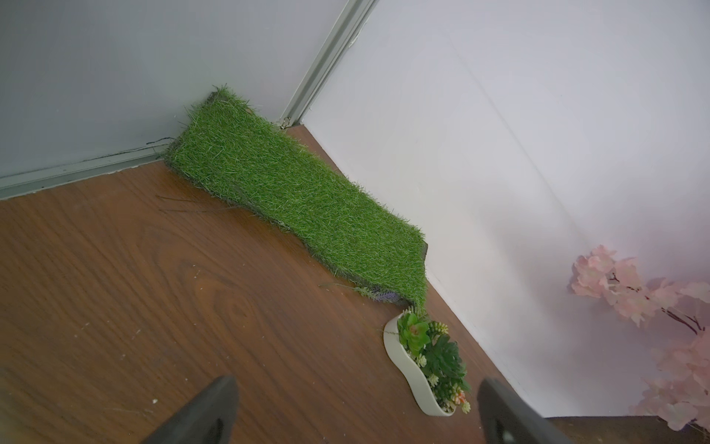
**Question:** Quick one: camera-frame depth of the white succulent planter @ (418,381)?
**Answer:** 376 millimeters

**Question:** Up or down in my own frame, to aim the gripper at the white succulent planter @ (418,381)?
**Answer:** down

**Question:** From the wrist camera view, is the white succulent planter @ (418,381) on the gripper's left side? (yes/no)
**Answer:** no

